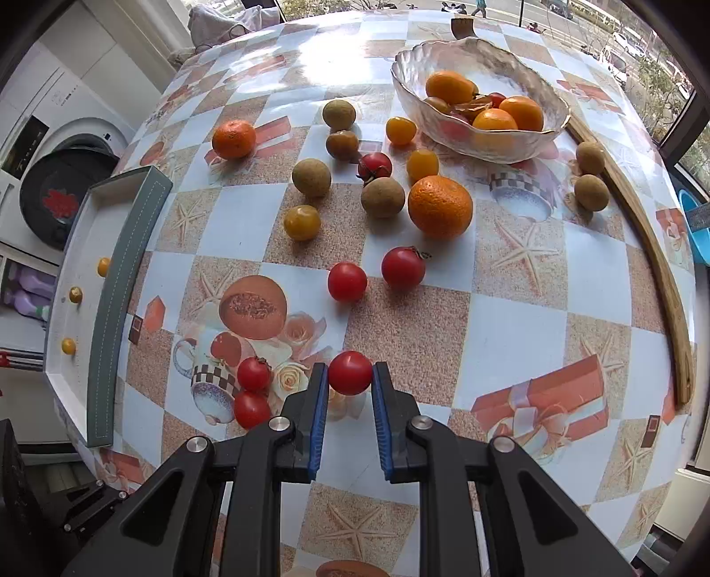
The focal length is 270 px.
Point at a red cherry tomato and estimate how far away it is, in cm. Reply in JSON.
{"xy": [349, 372], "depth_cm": 11.4}
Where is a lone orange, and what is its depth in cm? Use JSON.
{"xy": [234, 139], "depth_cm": 18.0}
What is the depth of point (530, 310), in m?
0.13
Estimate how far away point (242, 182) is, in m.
0.20
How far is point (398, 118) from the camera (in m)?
0.16
